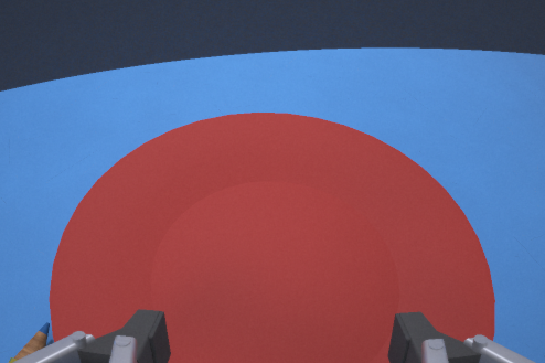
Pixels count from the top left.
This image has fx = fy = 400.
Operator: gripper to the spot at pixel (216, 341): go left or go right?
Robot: left
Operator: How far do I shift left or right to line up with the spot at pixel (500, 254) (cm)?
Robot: 14.2 centimetres to the right
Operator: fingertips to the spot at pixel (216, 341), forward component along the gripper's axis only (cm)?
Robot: 4.2 centimetres
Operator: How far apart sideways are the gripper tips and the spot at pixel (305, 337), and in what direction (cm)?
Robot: 1.2 centimetres to the right
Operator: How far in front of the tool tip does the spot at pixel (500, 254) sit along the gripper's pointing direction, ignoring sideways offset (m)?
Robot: 0.101 metres
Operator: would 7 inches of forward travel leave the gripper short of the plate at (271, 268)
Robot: no
